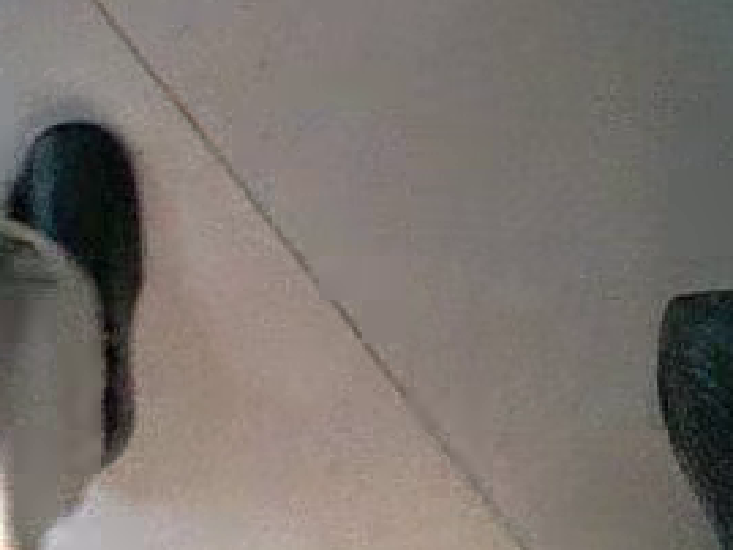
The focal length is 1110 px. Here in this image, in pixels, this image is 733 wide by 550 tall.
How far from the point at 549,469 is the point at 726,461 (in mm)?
584

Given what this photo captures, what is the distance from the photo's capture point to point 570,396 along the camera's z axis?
66.3cm

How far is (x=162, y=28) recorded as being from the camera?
61.0cm

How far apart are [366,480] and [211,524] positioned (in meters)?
0.094

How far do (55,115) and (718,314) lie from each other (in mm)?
560

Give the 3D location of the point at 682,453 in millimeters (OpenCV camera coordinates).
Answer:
(28, 16, 105)

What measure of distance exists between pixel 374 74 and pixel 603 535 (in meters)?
0.301

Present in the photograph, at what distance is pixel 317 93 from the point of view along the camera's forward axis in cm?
62.6

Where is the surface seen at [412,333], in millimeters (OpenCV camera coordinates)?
(25, 33, 647)

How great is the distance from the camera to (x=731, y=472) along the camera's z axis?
0.095m

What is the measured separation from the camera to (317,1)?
2.036ft

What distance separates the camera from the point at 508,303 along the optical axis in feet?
2.142

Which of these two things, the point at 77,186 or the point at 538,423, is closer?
the point at 77,186

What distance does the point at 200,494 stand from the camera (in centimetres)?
64.1

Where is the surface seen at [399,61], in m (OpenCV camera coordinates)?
(0.018, -0.123, 0.631)

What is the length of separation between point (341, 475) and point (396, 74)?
0.234 meters

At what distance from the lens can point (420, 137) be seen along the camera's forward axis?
636 millimetres

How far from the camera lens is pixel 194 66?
0.615 metres

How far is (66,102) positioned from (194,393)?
0.183 metres
